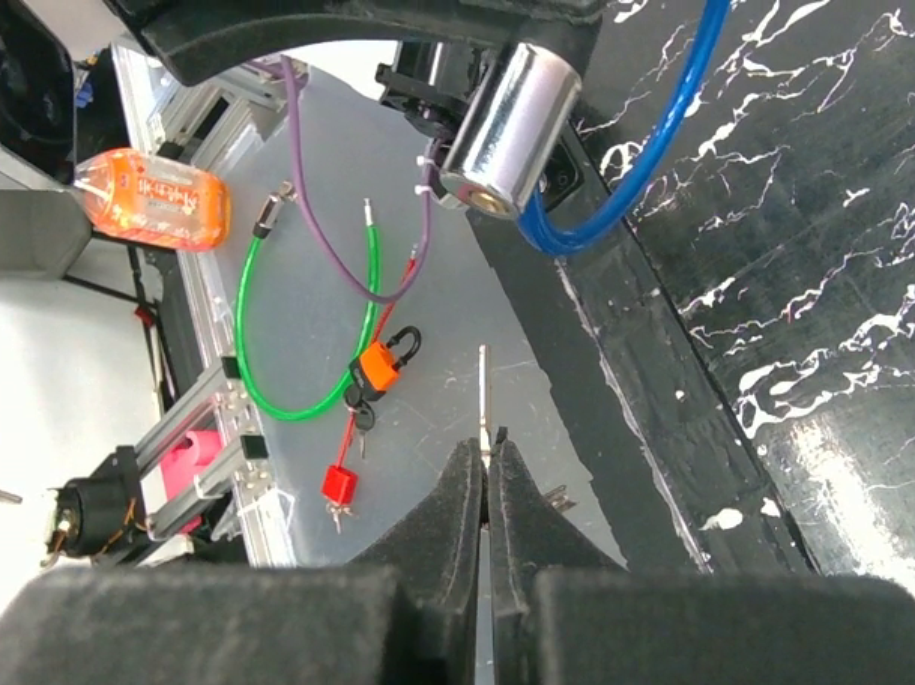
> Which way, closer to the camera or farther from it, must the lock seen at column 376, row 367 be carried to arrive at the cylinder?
closer
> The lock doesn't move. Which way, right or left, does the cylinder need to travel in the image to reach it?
left
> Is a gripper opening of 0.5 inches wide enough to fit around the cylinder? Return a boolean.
False
